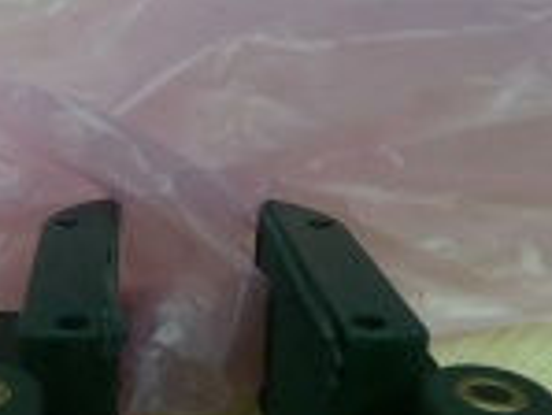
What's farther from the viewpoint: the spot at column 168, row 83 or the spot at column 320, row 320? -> The spot at column 168, row 83.
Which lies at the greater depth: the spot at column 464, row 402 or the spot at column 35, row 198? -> The spot at column 35, row 198.
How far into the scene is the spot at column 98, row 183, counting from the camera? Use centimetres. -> 10.4 centimetres.
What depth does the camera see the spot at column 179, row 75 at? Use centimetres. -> 11.5 centimetres.
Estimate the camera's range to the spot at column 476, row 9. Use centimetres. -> 13.2 centimetres.
